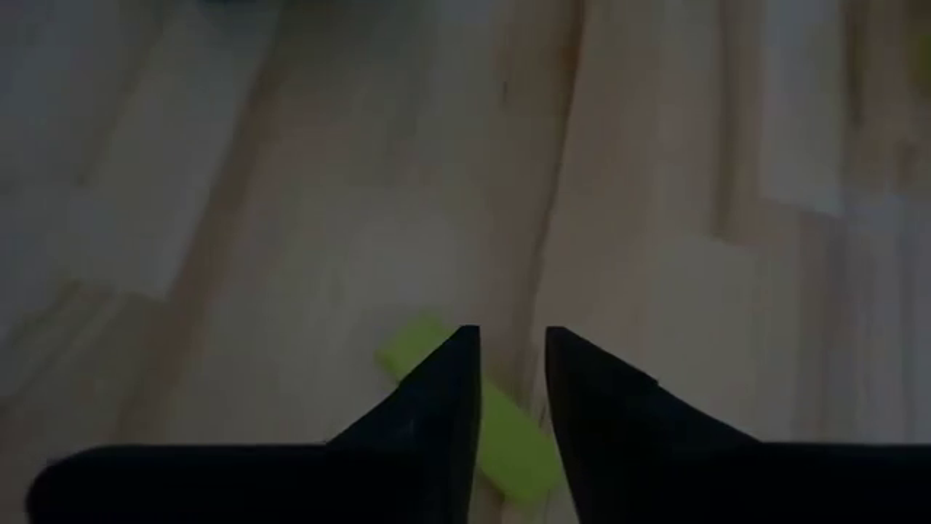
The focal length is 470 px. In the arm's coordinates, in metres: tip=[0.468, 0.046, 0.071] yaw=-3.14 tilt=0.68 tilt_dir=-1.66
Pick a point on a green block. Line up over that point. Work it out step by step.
Green block: at (518, 451)
Going straight down, the gripper lands at: (482, 375)
Gap right in the image ≈ 0.011 m
Gap up in the image ≈ -0.027 m
Image right, in the arm's axes = (cos(yaw), sin(yaw)) = (cos(-3.14), sin(-3.14)) = (-1.000, -0.002)
Image up, in the arm's axes = (-sin(yaw), cos(yaw)) = (0.002, -1.000)
Move = gap right * image right + gap up * image up = 0.011 * (-1.000, -0.002) + (-0.027) * (0.002, -1.000) = (-0.011, 0.027) m
New position = tip + move = (0.468, 0.046) + (-0.011, 0.027) = (0.457, 0.073) m
Distance to move = sqrt((-0.011)^2 + 0.027^2) = 0.029 m
Already lined up (within 0.02 m)? 0.029 >= 0.02, so no
